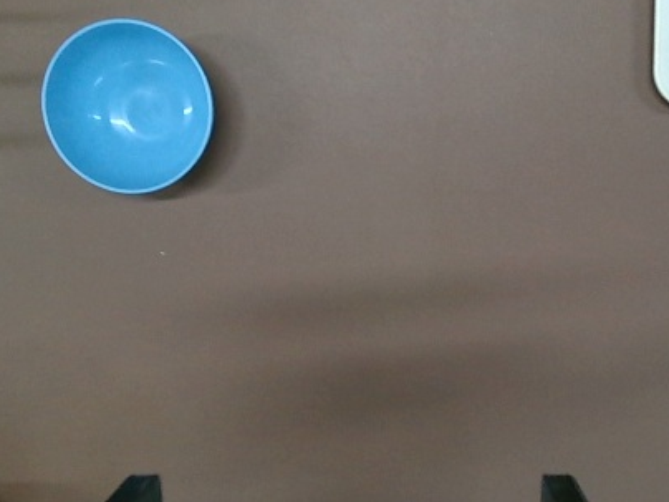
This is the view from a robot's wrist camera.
**Give me the depth of point (451, 290). In inches, please. Tell me briefly.**
The camera sees point (451, 290) at a depth of 22.4 inches.

**Give the depth of point (219, 469) relative to the camera. In inches, please. Tell me briefly.**
Measured from the camera, point (219, 469) is 24.3 inches away.

**Find the real distance, not the image one, between point (138, 262) and point (644, 333). In inches, please. Tell me briefly.**
The 3D distance between point (138, 262) and point (644, 333) comes to 18.2 inches.

**please estimate depth for point (644, 333)
In inches, please. Tell me briefly.**
From the lens, point (644, 333) is about 22.0 inches away.

**Looking at this photo, what's the depth of point (138, 262)? In inches, please. Tell me briefly.**
The z-distance from the camera to point (138, 262) is 23.4 inches.

**how far apart point (451, 290) and point (295, 234)
In inches, please. Tell me briefly.**
From point (451, 290) to point (295, 234) it is 5.8 inches.

**How far is point (189, 111) from where the picture was taken? In inches, please. Tell me briefly.**
From the viewpoint of this photo, point (189, 111) is 21.7 inches away.

**Between point (219, 469) and point (189, 111), how far is it? In inches, please. Tell me briefly.**
The distance from point (189, 111) to point (219, 469) is 13.0 inches.

